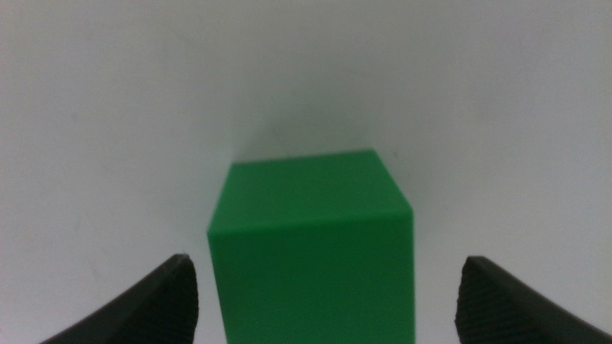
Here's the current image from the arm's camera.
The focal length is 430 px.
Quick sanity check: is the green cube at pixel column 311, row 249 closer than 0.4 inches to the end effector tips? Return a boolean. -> False
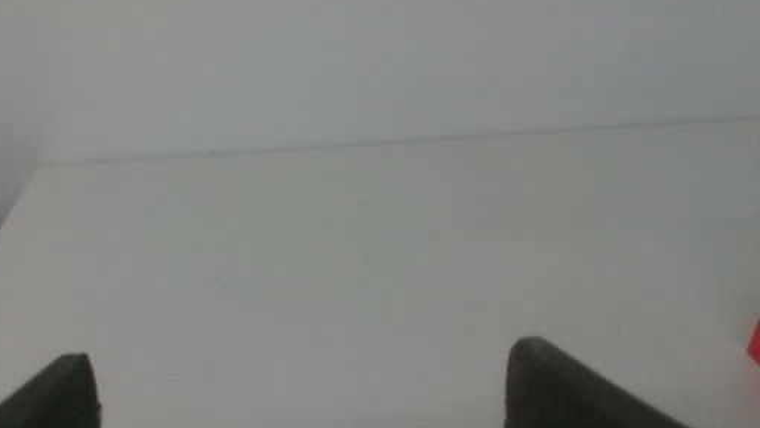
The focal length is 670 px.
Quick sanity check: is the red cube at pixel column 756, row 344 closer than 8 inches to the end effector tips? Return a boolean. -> False
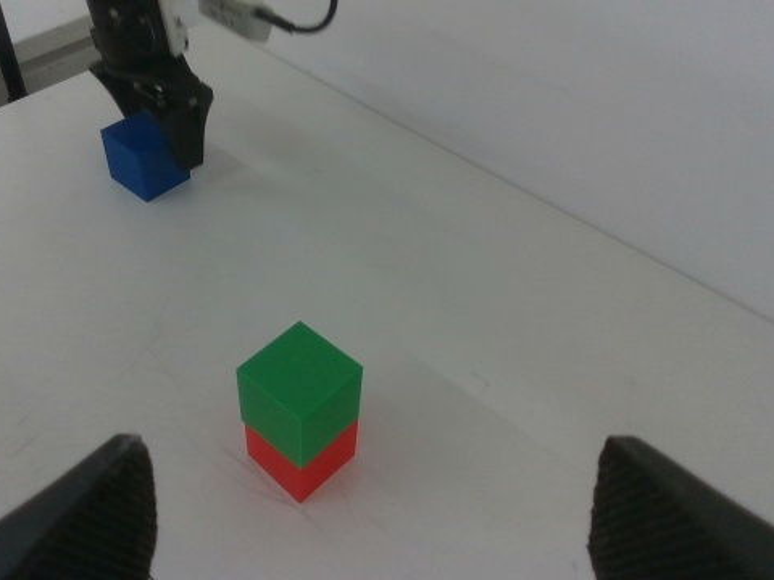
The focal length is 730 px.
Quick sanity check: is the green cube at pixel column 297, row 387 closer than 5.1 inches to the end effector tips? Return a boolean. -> False
